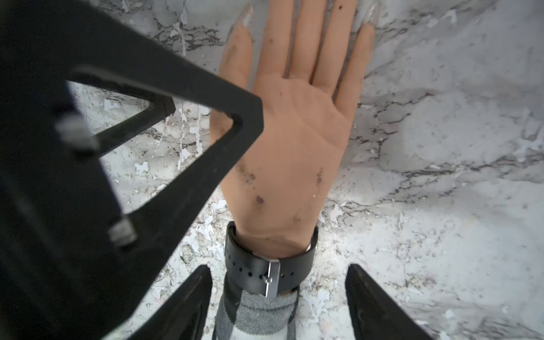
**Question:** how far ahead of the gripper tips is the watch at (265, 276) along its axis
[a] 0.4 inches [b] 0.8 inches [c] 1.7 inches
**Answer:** a

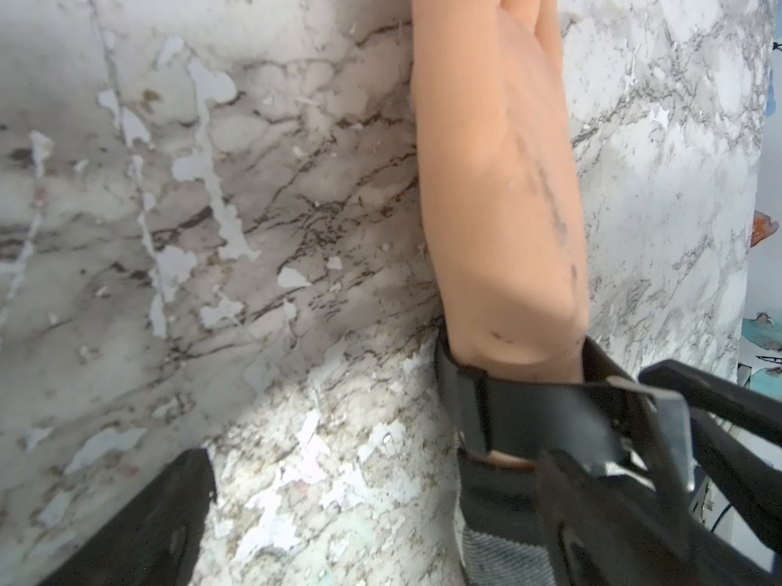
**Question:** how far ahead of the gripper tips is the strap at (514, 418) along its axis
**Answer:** 0.7 inches

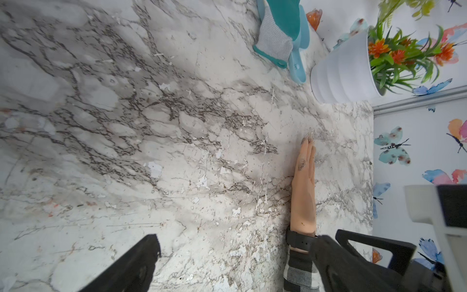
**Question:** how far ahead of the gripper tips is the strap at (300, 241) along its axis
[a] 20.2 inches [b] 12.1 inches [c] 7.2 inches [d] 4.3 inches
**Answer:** d

